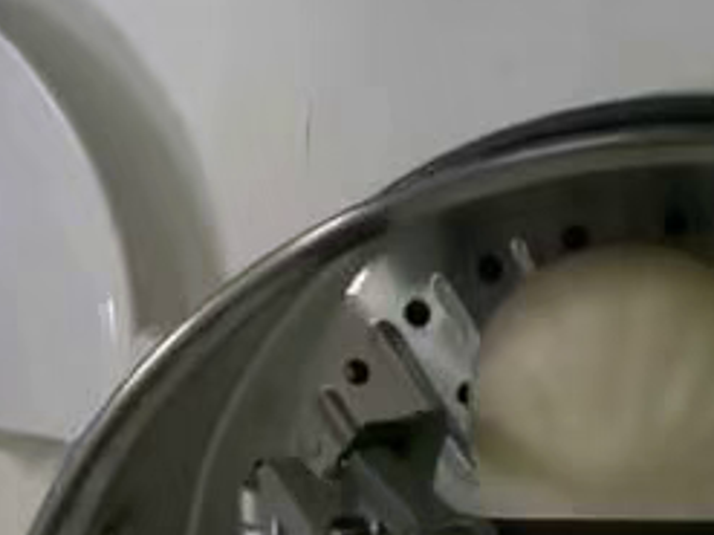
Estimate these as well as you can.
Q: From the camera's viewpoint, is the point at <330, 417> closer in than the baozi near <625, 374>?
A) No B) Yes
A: A
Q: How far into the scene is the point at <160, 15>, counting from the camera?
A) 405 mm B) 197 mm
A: A
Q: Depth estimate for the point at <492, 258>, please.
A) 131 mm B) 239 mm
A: B
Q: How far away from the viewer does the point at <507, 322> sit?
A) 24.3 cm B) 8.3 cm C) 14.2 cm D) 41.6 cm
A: A
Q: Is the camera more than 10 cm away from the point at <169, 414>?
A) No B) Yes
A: B
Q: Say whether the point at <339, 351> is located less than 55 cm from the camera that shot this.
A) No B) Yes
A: B
